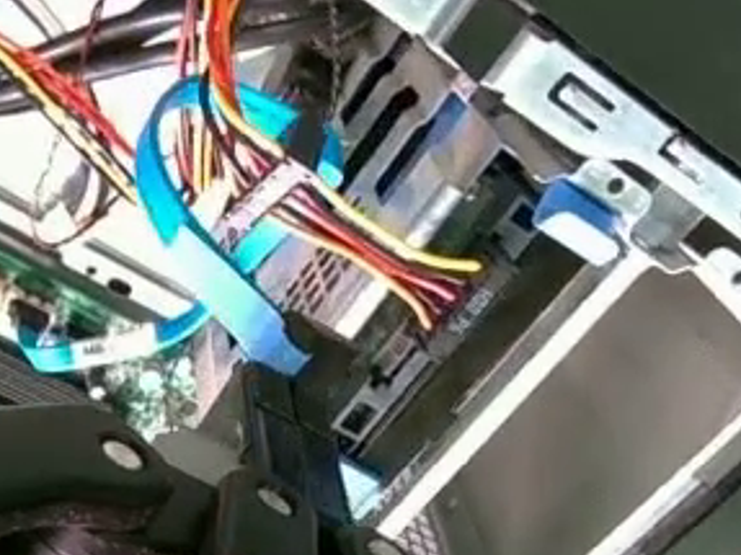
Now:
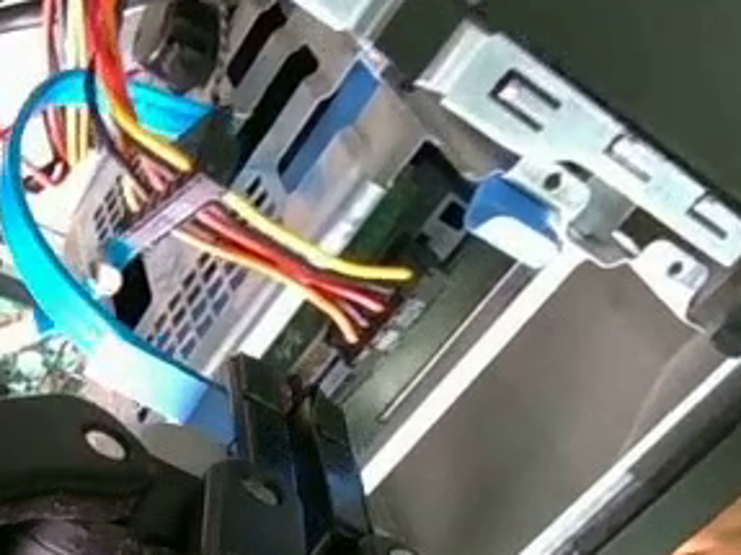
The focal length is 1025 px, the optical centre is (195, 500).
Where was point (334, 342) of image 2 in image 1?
[413, 332]
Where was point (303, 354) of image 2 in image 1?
[385, 345]
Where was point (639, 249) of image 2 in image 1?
[701, 256]
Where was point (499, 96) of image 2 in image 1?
[557, 98]
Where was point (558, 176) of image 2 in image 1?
[621, 181]
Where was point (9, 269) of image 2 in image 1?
[137, 295]
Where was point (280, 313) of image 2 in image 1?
[365, 305]
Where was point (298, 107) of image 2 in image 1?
[397, 134]
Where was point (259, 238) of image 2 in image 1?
[345, 226]
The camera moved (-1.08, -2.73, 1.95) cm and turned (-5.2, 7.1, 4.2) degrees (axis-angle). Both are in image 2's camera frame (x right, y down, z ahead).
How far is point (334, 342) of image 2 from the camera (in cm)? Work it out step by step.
Same point in image 1: (413, 332)
Lens distortion: small
Without the rotation = (413, 332) rotated by (5.2, -7.1, -4.2) degrees = (270, 228)
Disparity in y = 228 - 342 = -114 px
Pixels from centre = 228 - 500 = -272 px
Depth = (focal length * move down - pixels from centre * move ahead) / disparity = (1025 * (-2.73) - (-272) * 1.95) / (-114) = (-2798.25 - (-530.4)) / (-114) = -2267.85 / (-114) = 19.9 cm
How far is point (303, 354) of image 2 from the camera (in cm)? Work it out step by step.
Same point in image 1: (385, 345)
Lens distortion: small
Without the rotation = (385, 345) rotated by (5.2, -7.1, -4.2) degrees = (243, 242)
Disparity in y = 242 - 354 = -112 px
Pixels from centre = 242 - 500 = -258 px
Depth = (focal length * move down - pixels from centre * move ahead) / disparity = (1025 * (-2.73) - (-258) * 1.95) / (-112) = (-2798.25 - (-503.1)) / (-112) = -2295.15 / (-112) = 20.5 cm
